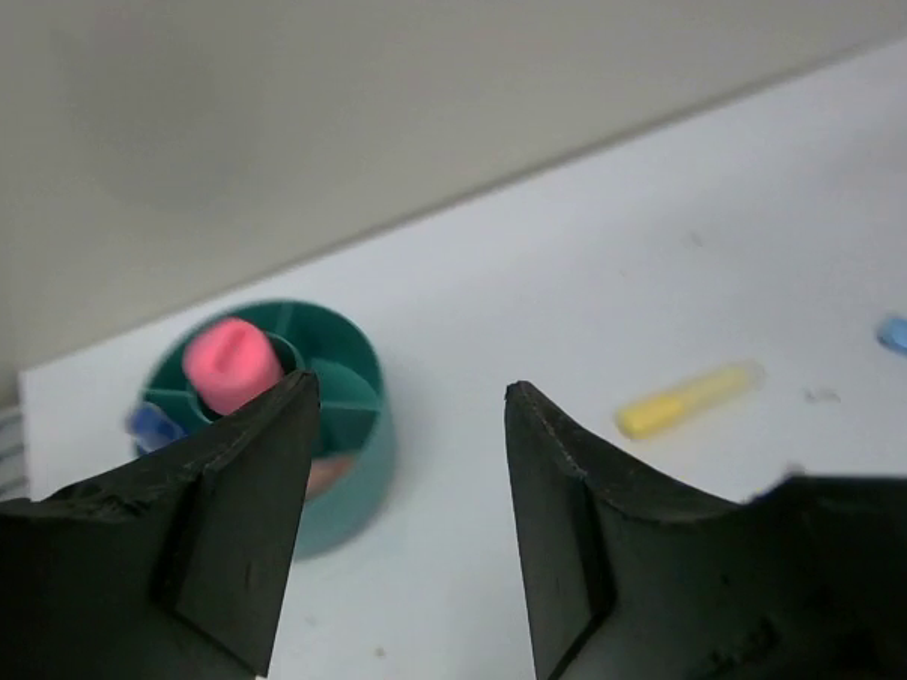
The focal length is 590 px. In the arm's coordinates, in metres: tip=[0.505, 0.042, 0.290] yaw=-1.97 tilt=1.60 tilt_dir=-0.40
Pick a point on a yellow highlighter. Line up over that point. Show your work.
Yellow highlighter: at (658, 412)
Spot straight below the gripper: (457, 643)
Gap right in the image ≈ 0.148 m
Gap up in the image ≈ 0.147 m
Image right, in the arm's axes = (cos(yaw), sin(yaw)) = (cos(-1.97), sin(-1.97)) = (-0.389, -0.921)
Image up, in the arm's axes = (-sin(yaw), cos(yaw)) = (0.921, -0.389)
Move = gap right × image right + gap up × image up = 0.148 × (-0.389, -0.921) + 0.147 × (0.921, -0.389) = (0.078, -0.193) m
New position = tip + move = (0.505, 0.042) + (0.078, -0.193) = (0.583, -0.151) m
Distance to move = √(0.078² + (-0.193)²) = 0.208 m
Lined up before the move (within 0.02 m)? 0.208 ≥ 0.02, so no
